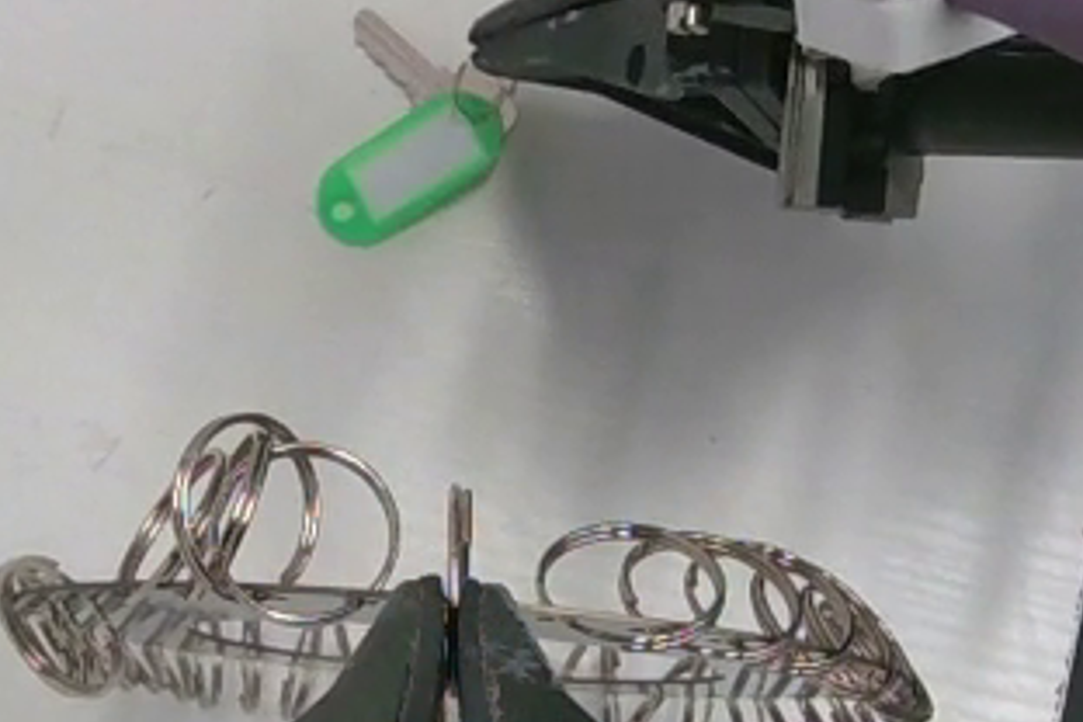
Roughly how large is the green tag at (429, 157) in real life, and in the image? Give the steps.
True size ≈ 5.1 cm
Edges: (324, 226), (498, 113)
Size in pixels = √((498 − 324)² + (226 − 113)²) = 207 px
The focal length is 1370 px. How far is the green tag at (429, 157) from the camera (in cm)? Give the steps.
Distance = focal length × true size ÷ size in pixels = 1370 × 5.1 ÷ 207 = 33.8 cm
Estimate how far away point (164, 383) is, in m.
0.322
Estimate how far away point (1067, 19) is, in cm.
13.3
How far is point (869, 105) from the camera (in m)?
0.206
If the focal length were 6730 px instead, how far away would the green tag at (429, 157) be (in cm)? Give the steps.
Distance = focal length × true size ÷ size in pixels = 6730 × 5.1 ÷ 207 = 165.8 cm
